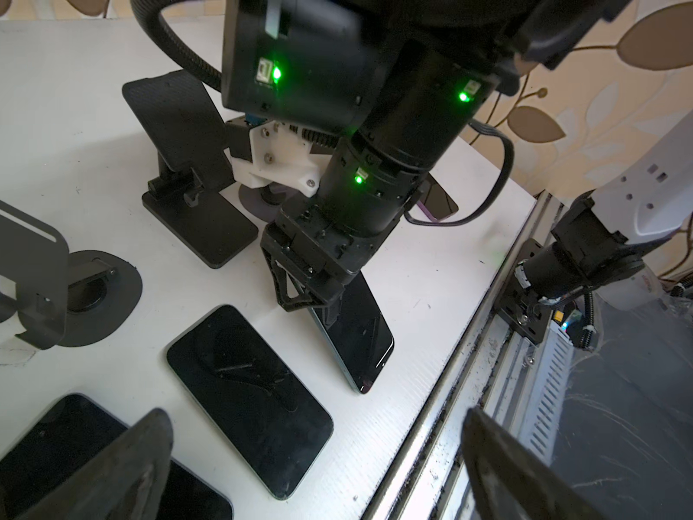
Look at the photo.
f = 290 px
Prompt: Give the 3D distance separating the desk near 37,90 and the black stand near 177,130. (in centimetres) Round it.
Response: Approximately 27 centimeters.

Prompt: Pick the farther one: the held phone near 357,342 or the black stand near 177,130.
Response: Probably the held phone.

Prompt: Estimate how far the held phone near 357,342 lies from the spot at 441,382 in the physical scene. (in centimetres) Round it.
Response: Roughly 12 centimeters in a straight line.

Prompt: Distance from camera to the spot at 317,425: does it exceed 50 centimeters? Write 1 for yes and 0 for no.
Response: 0

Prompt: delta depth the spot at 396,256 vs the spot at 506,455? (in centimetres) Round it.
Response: The spot at 396,256 is 32 centimeters farther back.

